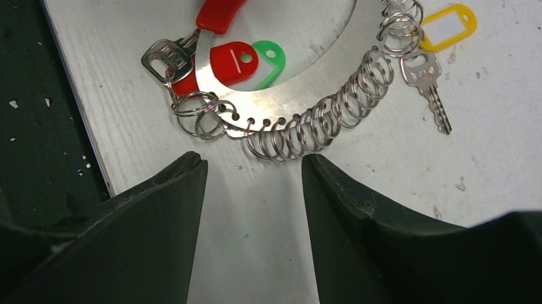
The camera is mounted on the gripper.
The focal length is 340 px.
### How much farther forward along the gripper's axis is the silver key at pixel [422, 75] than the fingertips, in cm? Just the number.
6.6

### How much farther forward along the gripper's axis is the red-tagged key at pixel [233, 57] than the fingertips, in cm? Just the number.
5.7

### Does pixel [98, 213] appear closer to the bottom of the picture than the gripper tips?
yes

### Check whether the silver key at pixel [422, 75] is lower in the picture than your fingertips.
no

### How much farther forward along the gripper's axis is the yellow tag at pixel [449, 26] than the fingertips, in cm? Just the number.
9.6

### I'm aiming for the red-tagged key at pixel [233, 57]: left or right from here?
left

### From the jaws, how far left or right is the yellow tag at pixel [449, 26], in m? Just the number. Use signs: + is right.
0.122

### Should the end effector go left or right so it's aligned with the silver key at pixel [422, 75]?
right

